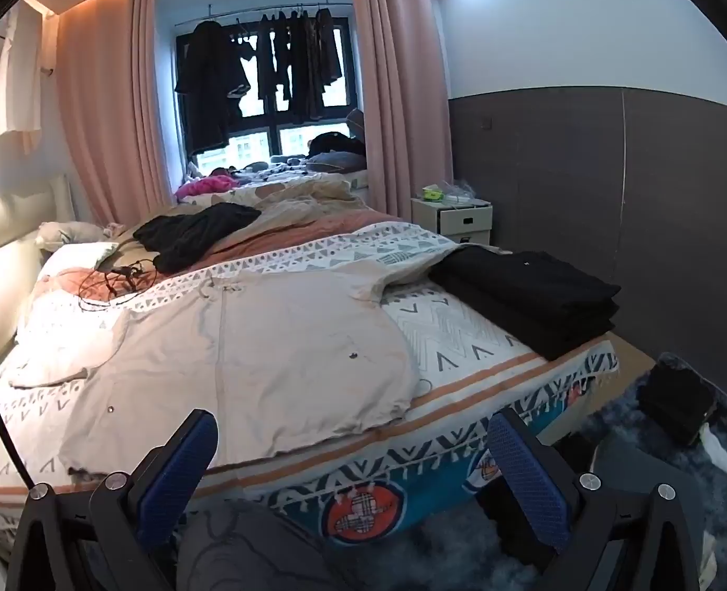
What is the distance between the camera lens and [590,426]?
0.759 m

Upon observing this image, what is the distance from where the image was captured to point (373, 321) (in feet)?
2.074

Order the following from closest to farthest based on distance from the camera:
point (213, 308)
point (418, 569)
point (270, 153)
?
point (418, 569)
point (213, 308)
point (270, 153)

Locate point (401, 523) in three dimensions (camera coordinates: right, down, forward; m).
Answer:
(0.076, 0.427, 0.497)

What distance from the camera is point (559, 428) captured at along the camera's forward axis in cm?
61.2

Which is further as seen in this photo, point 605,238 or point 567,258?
point 567,258

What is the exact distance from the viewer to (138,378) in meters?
0.497

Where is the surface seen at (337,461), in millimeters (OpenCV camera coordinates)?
(-34, 227, 402)

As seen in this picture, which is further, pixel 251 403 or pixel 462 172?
pixel 462 172

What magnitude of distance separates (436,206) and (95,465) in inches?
72.49

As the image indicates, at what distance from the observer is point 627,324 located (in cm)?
111.4

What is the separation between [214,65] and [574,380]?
8.139ft

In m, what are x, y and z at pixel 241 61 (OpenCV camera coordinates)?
(-0.888, -1.796, 1.841)

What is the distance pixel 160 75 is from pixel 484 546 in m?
2.630

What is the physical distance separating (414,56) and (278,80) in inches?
40.31

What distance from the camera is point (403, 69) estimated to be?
1657mm

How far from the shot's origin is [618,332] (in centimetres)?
117.5

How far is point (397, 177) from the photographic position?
1903 mm

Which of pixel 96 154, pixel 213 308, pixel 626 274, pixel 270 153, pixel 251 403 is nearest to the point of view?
pixel 251 403

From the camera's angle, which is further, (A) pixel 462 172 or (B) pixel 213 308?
(A) pixel 462 172

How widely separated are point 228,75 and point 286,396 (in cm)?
228.8

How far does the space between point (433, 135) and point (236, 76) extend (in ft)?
4.766

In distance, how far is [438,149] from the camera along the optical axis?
1.973 metres
